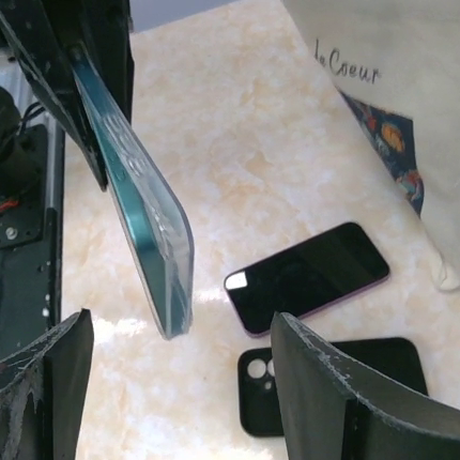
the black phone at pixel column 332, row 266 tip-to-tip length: 0.15 m
